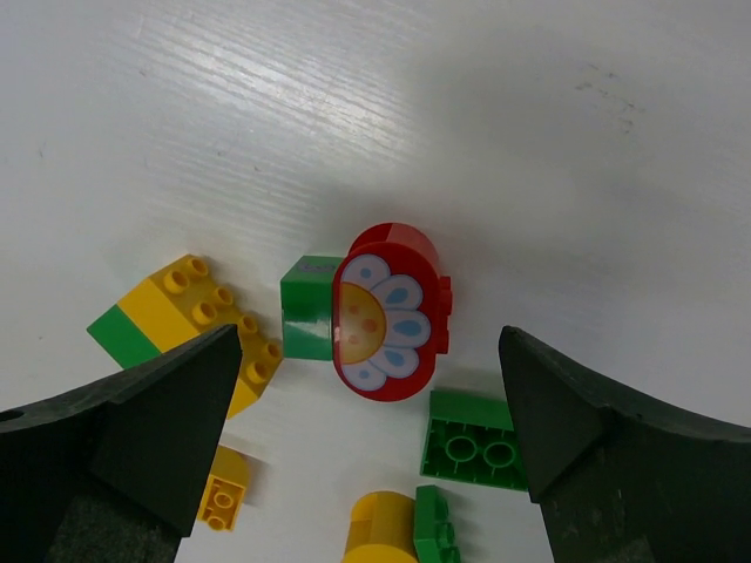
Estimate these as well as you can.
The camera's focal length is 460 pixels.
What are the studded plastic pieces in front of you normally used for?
They are normally used as toys for stacking and building things.
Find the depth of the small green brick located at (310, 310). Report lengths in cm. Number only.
16.6
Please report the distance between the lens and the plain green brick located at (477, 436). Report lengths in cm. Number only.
19.3
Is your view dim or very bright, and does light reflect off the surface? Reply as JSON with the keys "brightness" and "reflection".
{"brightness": "dim", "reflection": true}
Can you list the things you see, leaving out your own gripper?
Red, green and yellow toy bricks, pale surface
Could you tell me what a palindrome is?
A palindrome is a word or phrase that reads the same forwards and backwards.
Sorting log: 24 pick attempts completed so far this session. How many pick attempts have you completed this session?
You asked about my completed pick attempts, and the log gives 24.
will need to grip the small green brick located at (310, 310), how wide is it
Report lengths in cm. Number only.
1.8
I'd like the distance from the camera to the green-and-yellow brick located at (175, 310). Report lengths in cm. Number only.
17.2
